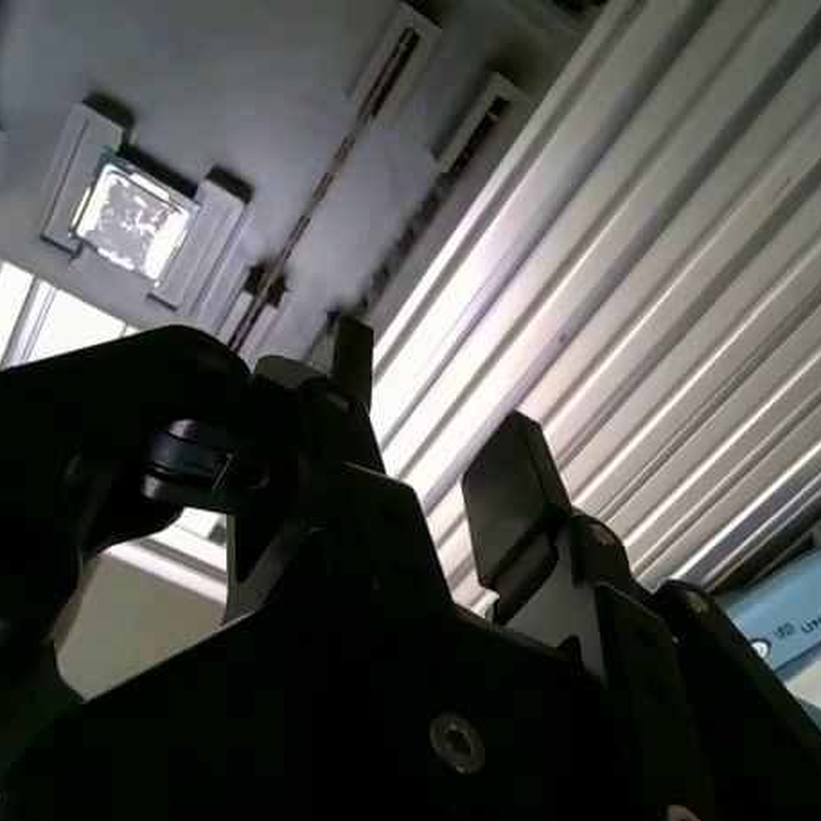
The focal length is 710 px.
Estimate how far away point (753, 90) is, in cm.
26.0
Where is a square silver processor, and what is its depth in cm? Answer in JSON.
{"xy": [133, 220], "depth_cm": 25.9}
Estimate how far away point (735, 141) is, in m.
0.269
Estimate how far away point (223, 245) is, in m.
0.269
